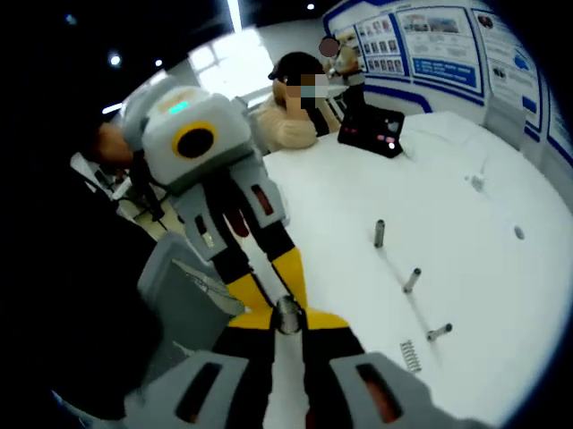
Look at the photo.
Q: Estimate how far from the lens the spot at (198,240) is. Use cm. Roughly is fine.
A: It's roughly 12 cm from the lens.
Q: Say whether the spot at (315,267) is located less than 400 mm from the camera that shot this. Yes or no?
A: yes
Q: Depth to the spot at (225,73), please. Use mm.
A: The camera is 2964 mm from the spot at (225,73).
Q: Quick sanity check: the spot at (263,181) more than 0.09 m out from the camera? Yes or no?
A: yes
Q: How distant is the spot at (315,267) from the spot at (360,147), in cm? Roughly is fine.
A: Approximately 43 cm.
